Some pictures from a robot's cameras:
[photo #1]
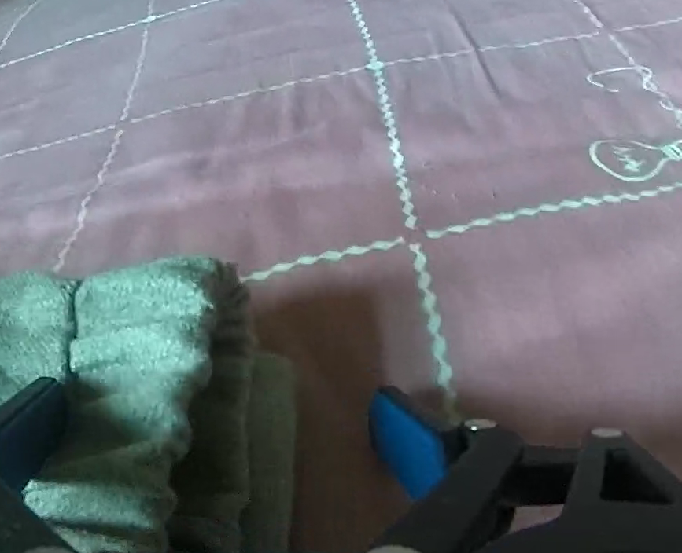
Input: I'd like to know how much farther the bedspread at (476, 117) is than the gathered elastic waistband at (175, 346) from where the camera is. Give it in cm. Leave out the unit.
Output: 13.8
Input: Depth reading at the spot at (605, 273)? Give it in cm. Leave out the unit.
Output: 19.0
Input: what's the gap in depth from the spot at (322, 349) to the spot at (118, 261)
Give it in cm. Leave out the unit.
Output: 4.8
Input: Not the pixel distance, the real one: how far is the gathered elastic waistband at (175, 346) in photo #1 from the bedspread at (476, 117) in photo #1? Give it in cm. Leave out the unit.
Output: 19.6
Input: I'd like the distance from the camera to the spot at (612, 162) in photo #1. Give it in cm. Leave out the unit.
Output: 23.5
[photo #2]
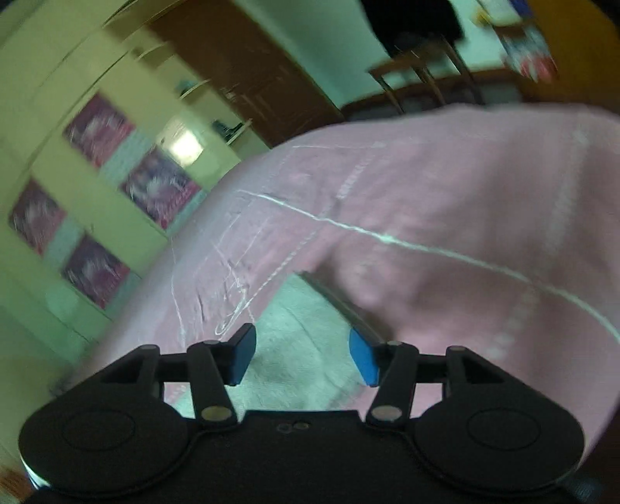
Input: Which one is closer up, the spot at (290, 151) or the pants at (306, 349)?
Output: pants at (306, 349)
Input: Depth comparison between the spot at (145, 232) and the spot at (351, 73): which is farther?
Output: spot at (351, 73)
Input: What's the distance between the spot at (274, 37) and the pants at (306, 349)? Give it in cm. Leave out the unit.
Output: 286.7
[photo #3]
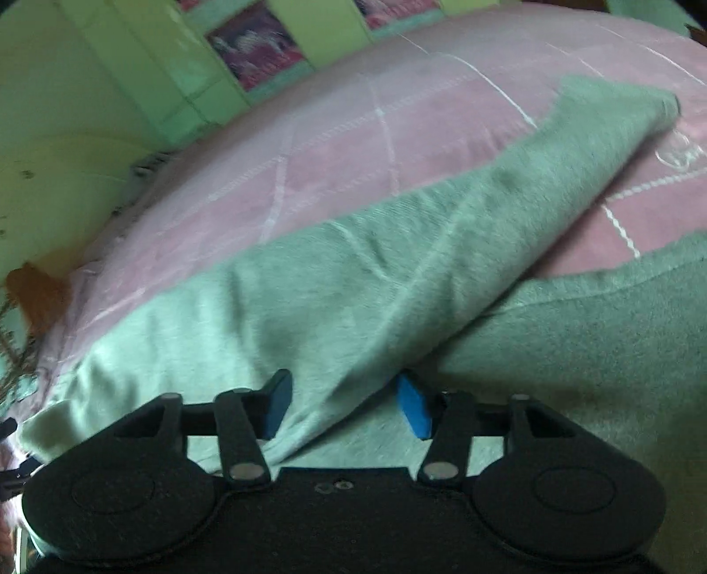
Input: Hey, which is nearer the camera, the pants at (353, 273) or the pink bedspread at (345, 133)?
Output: pants
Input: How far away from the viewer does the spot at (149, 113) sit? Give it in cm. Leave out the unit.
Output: 141.7
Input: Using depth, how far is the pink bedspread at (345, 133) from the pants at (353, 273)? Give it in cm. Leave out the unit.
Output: 31.7
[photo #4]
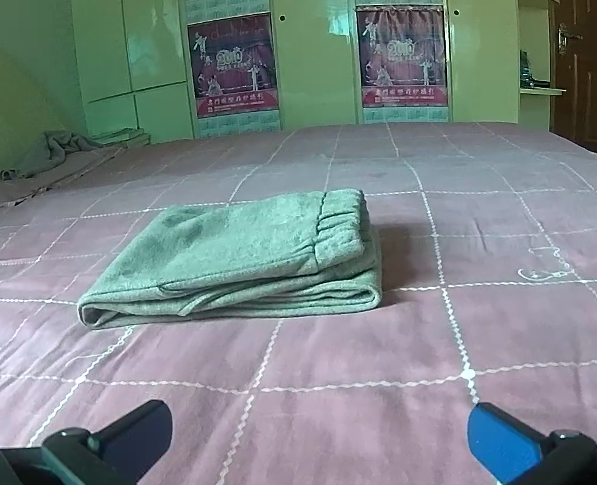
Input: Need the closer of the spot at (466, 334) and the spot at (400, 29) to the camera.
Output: spot at (466, 334)
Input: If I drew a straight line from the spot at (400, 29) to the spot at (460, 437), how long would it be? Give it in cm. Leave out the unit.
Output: 190.3
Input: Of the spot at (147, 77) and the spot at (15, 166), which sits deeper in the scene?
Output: spot at (147, 77)
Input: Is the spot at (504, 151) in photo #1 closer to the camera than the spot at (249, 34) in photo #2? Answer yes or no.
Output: Yes.
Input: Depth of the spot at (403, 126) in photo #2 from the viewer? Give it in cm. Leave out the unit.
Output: 43.4
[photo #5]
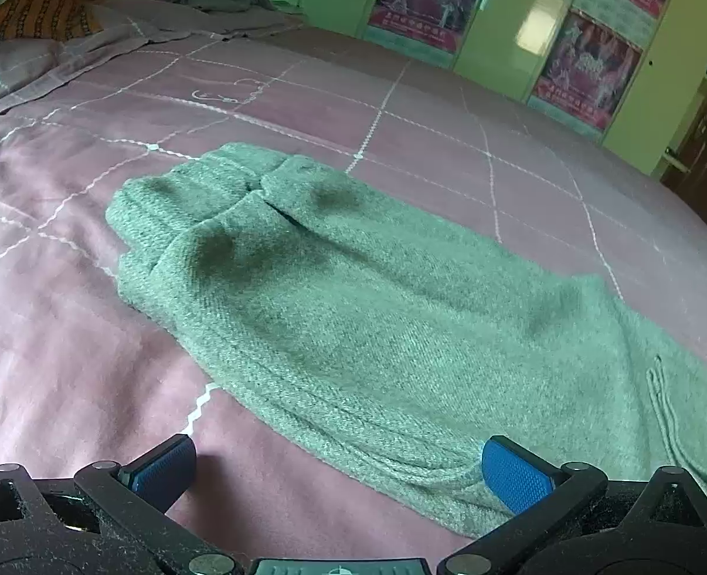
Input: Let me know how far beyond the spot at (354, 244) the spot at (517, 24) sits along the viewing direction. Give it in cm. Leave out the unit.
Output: 123.3
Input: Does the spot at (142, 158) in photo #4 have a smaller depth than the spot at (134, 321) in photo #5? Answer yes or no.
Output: No.
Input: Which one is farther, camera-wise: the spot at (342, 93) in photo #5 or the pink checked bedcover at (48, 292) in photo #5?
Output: spot at (342, 93) in photo #5
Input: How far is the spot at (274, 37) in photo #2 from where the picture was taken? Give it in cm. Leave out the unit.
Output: 207.5
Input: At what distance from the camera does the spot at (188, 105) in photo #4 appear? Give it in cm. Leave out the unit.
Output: 197.4
